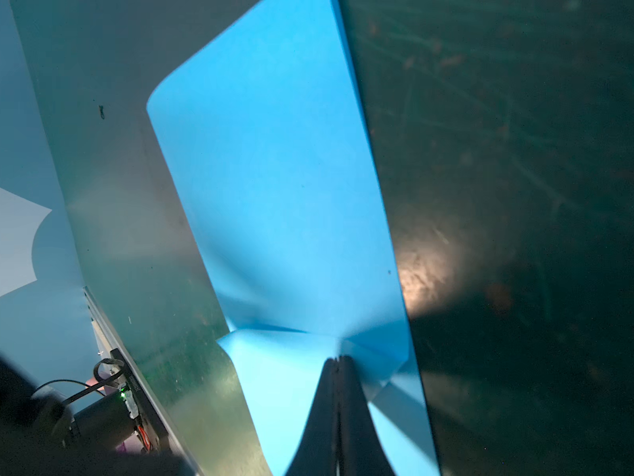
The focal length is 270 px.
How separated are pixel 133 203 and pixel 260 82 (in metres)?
0.18

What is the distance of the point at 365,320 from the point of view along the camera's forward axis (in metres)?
0.09

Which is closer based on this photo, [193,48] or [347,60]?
[347,60]

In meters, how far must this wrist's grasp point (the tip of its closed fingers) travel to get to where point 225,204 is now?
0.08

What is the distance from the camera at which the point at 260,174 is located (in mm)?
97

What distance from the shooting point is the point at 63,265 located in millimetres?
559

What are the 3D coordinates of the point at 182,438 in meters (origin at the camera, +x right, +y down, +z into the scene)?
(-0.143, 0.199, 0.307)

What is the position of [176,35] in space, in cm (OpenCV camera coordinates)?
(-5.8, -7.9, 11.0)

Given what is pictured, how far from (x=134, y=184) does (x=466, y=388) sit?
22.9 centimetres

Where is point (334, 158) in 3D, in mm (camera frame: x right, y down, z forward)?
(5, -22, 76)

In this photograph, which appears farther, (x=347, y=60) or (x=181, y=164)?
(x=181, y=164)

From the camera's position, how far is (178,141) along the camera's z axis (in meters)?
0.13

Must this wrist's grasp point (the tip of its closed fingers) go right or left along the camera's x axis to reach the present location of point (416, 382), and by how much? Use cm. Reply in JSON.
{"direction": "right", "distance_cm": 2.5}

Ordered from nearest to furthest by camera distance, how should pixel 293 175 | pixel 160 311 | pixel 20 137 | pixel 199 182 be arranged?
pixel 293 175, pixel 199 182, pixel 160 311, pixel 20 137

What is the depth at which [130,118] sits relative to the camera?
171mm

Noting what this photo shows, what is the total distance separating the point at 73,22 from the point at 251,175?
23.0 cm

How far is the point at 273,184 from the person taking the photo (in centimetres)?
9.5

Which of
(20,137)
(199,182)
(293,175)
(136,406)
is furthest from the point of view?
(20,137)

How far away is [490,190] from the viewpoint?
0.178 ft

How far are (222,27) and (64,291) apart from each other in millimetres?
699

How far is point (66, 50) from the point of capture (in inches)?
9.29

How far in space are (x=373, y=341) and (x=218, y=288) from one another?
0.09 metres

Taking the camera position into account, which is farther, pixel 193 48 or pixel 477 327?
pixel 193 48

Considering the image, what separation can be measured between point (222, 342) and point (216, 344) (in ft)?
0.08

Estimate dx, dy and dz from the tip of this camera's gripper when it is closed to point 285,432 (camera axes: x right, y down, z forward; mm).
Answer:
(-20, 46, 43)

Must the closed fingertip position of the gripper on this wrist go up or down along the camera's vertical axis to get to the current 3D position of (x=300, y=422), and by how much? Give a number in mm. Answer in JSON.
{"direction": "down", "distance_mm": 34}

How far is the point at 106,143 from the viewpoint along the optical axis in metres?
0.22
